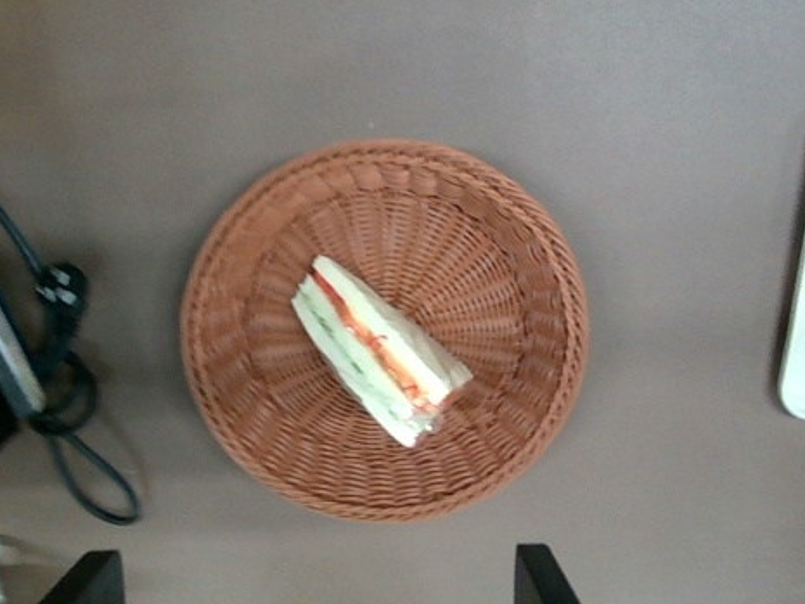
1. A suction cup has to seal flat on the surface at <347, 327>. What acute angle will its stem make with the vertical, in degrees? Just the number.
44
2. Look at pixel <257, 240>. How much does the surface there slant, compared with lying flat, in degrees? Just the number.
51
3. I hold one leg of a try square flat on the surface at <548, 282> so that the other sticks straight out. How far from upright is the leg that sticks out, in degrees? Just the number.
63
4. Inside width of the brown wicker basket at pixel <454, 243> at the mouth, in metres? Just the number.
0.275
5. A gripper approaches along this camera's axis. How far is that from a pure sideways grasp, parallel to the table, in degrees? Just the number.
74
